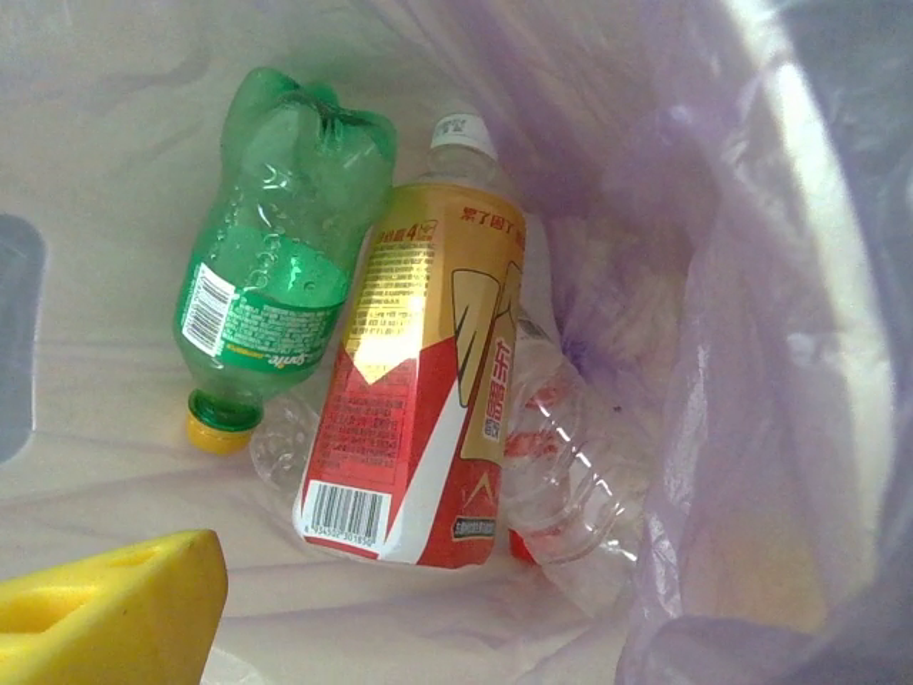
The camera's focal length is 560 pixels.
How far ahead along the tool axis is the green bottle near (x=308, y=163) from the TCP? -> 13.1 cm
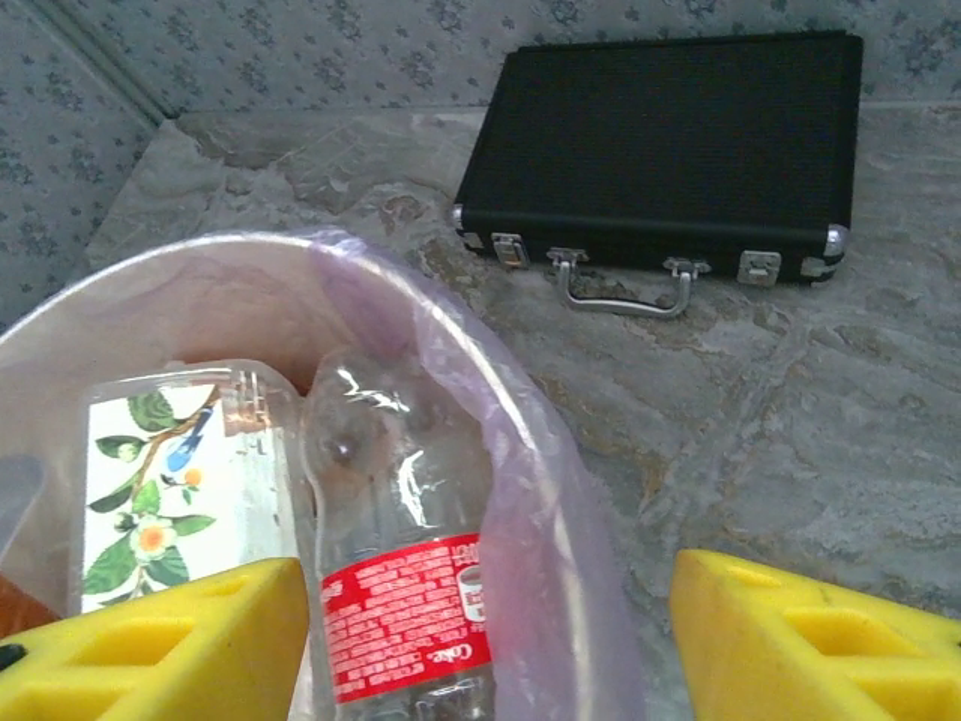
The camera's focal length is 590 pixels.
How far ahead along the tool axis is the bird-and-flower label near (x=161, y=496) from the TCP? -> 5.8 cm
